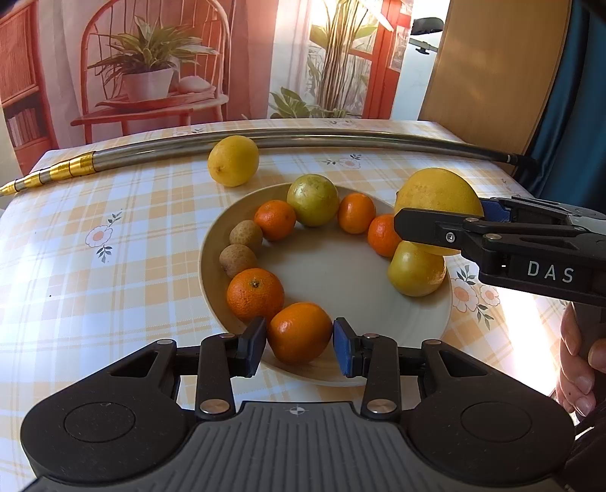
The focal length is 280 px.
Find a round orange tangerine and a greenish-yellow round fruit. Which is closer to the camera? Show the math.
Round orange tangerine: at (300, 332), depth ≈ 13.3 cm
Greenish-yellow round fruit: at (313, 200), depth ≈ 23.6 cm
Depths: 13.3 < 23.6
Answer: round orange tangerine
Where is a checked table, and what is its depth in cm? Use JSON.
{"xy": [114, 235], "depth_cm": 23.5}
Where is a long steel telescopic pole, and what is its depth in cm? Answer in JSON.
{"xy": [303, 138], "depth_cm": 37.1}
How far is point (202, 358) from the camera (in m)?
0.085
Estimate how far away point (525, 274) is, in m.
0.084
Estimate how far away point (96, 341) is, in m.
0.162
